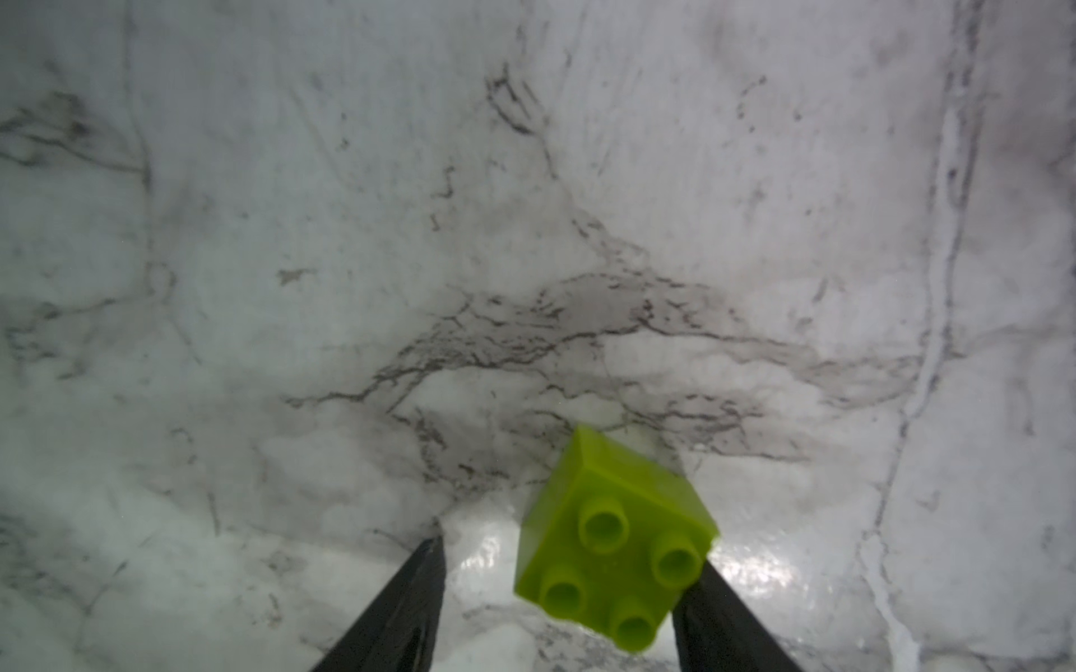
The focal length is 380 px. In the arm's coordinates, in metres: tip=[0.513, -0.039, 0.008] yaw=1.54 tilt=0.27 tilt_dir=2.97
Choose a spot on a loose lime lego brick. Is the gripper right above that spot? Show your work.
Loose lime lego brick: at (612, 536)
Spot straight below the gripper: (550, 555)
Gap right in the picture ≈ 0.010 m
Gap up in the picture ≈ 0.023 m
Picture right, in the arm's axes = (cos(yaw), sin(yaw)) = (cos(1.54), sin(1.54)) = (0.031, 1.000)
Picture up, in the arm's axes = (-sin(yaw), cos(yaw)) = (-1.000, 0.031)
Move = gap right × picture right + gap up × picture up = 0.010 × (0.031, 1.000) + 0.023 × (-1.000, 0.031) = (-0.023, 0.011) m
Target = tip + move = (0.513, -0.039) + (-0.023, 0.011) = (0.490, -0.028) m
Distance to move = √((-0.023)² + 0.011²) = 0.025 m
Lined up (within 0.02 m)? 0.025 ≥ 0.02, so no
